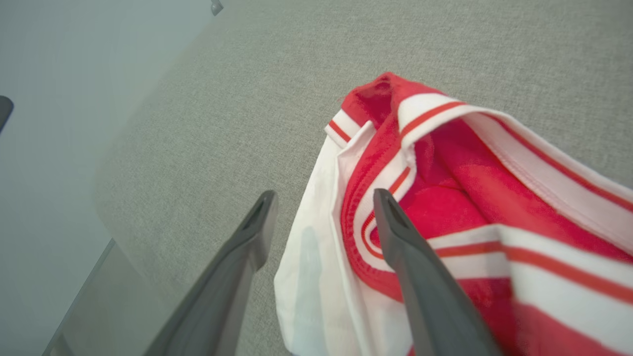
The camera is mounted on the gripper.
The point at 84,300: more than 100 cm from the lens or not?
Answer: No
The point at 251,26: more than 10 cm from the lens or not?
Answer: Yes
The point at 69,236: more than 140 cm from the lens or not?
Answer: No
